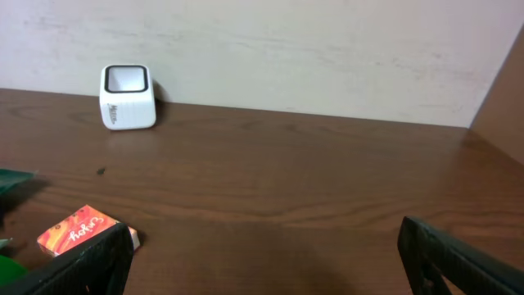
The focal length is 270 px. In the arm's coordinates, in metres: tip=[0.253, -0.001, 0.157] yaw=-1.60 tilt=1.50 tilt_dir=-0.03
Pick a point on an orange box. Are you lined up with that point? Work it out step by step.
Orange box: pixel (88, 222)
Spot straight below the gripper: below the picture
Offset right in the picture ≈ -0.158 m
Offset up in the picture ≈ 0.120 m
Picture right, in the arm's axes = (cos(yaw), sin(yaw)) = (cos(-1.60), sin(-1.60)) = (-0.029, -1.000)
Picture up, in the arm's axes = (-sin(yaw), cos(yaw)) = (1.000, -0.029)
Move = offset right × picture right + offset up × picture up = -0.158 × (-0.029, -1.000) + 0.120 × (1.000, -0.029) = (0.125, 0.155) m
Target = tip + move = (0.253, -0.001) + (0.125, 0.155) = (0.378, 0.154) m
Length of the move = √(0.125² + 0.155²) = 0.199 m
Lined up (within 0.02 m)? 0.199 ≥ 0.02, so no
